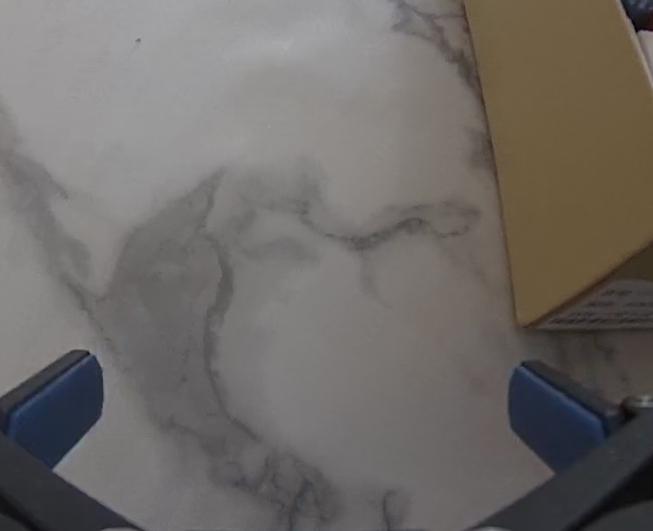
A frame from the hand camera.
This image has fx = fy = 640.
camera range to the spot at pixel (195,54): 27.9 centimeters.
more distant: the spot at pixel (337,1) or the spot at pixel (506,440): The spot at pixel (337,1).
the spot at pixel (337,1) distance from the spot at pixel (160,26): 9.3 centimeters.
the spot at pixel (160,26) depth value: 28.1 centimeters.
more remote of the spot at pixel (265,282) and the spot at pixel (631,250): The spot at pixel (265,282).
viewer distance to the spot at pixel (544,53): 23.8 centimeters.
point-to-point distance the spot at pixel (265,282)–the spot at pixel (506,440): 11.7 centimeters.
